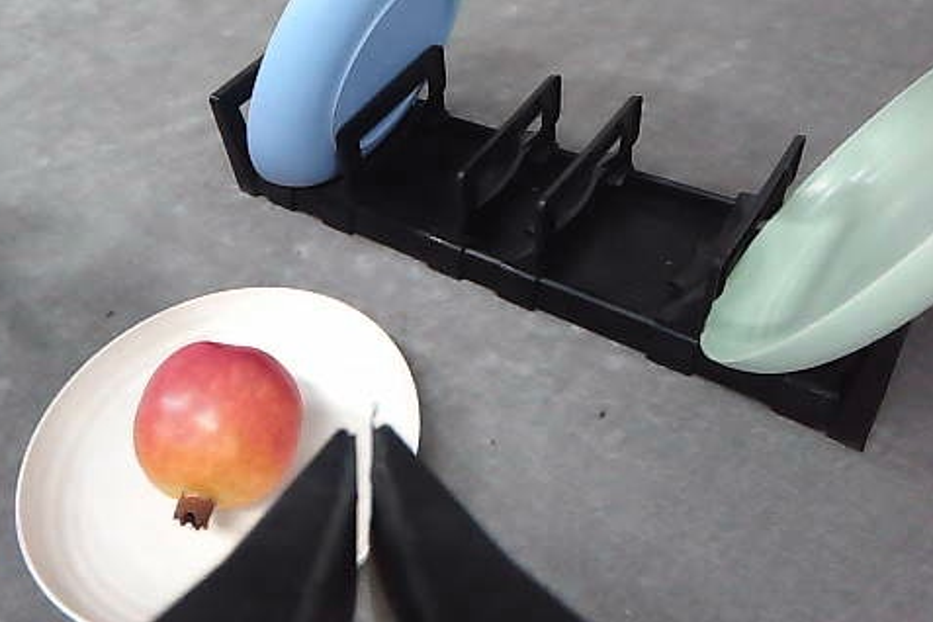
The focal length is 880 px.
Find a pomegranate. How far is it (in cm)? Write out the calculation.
Pixel: (218, 421)
Edges: (148, 479), (288, 372)
Size in the image = √((288 − 148)² + (479 − 372)²) = 176 px
Physical size ≈ 8.0 cm
Depth = focal length × physical size / size in the image = 880 × 8.0 / 176 = 40.0 cm
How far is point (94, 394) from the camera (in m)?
0.483
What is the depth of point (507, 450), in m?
0.436
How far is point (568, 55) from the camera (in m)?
0.668
